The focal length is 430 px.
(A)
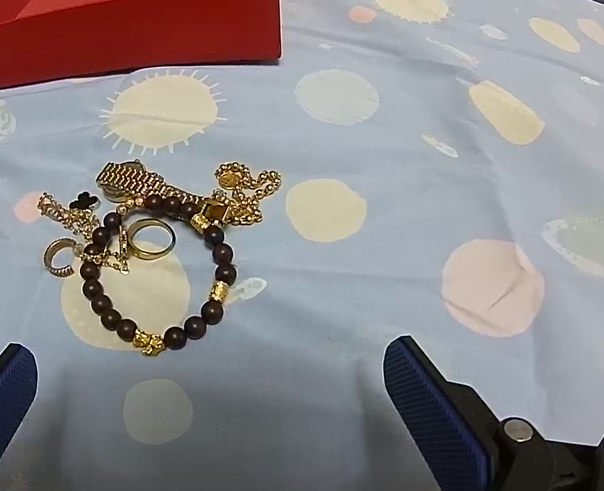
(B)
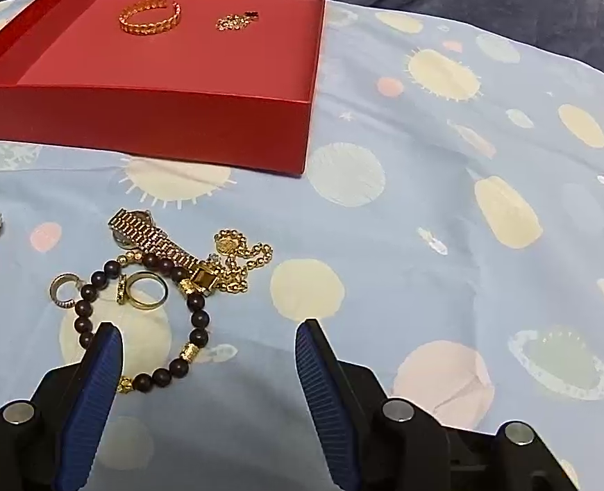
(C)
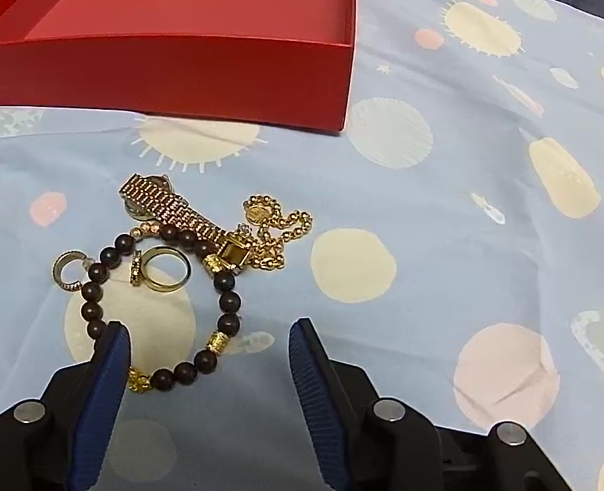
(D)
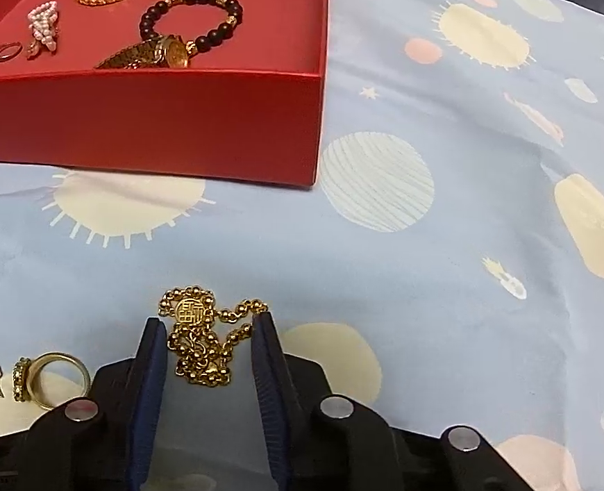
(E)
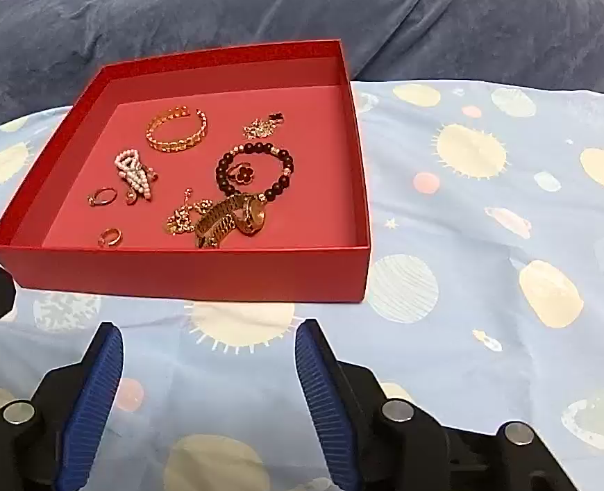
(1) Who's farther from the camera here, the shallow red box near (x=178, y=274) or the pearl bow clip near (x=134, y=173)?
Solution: the pearl bow clip
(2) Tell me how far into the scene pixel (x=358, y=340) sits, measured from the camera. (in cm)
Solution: 23.4 cm
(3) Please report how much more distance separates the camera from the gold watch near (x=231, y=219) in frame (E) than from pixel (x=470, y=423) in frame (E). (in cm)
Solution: 8.5 cm
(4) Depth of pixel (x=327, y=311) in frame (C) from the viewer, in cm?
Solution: 15.9 cm
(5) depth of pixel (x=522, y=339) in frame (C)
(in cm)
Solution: 15.7 cm
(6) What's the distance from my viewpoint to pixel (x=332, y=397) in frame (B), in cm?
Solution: 9.1 cm
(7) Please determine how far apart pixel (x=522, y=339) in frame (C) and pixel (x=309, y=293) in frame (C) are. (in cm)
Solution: 9.2 cm
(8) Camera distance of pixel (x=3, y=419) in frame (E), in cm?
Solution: 6.2 cm
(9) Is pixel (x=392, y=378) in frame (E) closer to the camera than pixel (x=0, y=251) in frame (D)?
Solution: no
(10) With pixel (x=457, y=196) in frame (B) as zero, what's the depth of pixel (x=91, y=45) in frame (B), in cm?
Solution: 6.2 cm
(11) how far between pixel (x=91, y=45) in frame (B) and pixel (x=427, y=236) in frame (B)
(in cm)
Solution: 30.0 cm
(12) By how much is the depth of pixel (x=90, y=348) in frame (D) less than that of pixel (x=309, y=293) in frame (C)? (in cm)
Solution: 4.4 cm
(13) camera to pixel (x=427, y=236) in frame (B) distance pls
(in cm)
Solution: 22.3 cm
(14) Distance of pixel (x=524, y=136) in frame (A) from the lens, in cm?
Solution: 21.1 cm
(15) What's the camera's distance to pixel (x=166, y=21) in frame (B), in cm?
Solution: 31.1 cm
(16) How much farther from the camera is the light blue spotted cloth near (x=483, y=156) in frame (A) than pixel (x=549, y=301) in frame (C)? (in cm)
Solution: 3.7 cm
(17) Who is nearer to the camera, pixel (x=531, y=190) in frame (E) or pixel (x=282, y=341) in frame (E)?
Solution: pixel (x=282, y=341) in frame (E)
